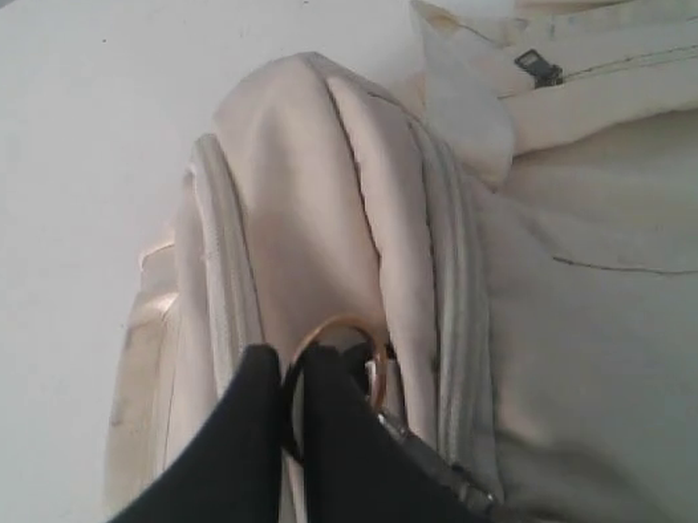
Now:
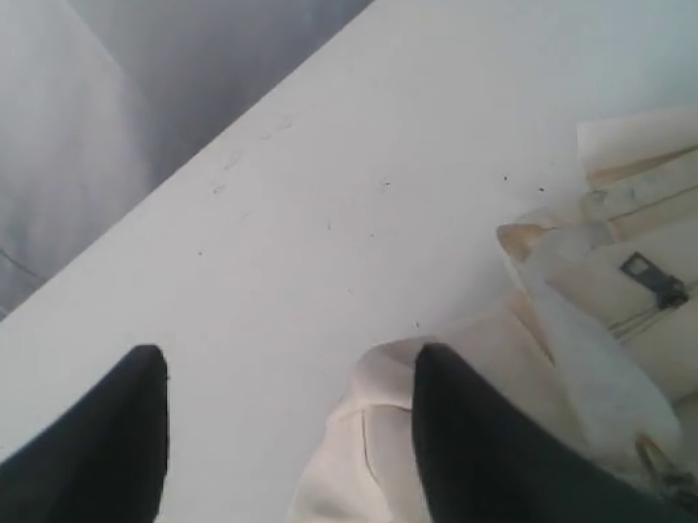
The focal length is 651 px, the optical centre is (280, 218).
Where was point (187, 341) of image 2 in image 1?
[84, 126]
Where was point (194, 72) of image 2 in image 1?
out of view
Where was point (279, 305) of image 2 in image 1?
[182, 103]
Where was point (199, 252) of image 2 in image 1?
[106, 44]
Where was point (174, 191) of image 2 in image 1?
out of view
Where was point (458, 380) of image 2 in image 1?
on the gripper
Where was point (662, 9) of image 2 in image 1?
out of view
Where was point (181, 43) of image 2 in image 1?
out of view
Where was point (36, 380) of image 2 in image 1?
out of view
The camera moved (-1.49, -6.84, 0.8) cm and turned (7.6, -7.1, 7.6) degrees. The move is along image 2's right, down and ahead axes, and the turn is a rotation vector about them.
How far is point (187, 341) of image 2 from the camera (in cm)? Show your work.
In image 1: (84, 126)
Lens distortion: small
With the camera's turn undone = (84, 126) rotated by (-7.6, 7.1, -7.6) degrees = (166, 235)
Parallax in y = 235 - 341 = -106 px
Pixels from centre = 235 - 218 = 17 px
Depth = (focal length * move down - pixels from centre * move ahead) / parallax = (651 * (-6.84) - 17 * 0.8) / (-106) = (-4452.84 - 13.6) / (-106) = -4466.44 / (-106) = 42.1 cm
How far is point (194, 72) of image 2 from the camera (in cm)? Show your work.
In image 1: out of view, so can't triangulate
Estimated depth ≈ 51.2 cm
